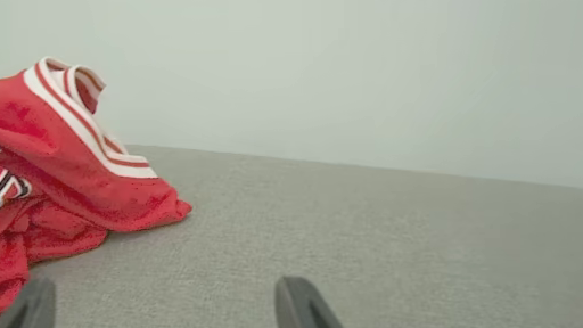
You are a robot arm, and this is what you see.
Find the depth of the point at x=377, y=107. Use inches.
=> 27.6
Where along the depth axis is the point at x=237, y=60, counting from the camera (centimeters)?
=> 68.7
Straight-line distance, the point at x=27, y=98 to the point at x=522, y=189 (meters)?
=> 0.395
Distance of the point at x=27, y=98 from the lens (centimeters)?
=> 30.9
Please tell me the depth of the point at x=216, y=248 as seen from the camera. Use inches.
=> 14.0
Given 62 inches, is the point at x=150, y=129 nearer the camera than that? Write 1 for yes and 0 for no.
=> 1
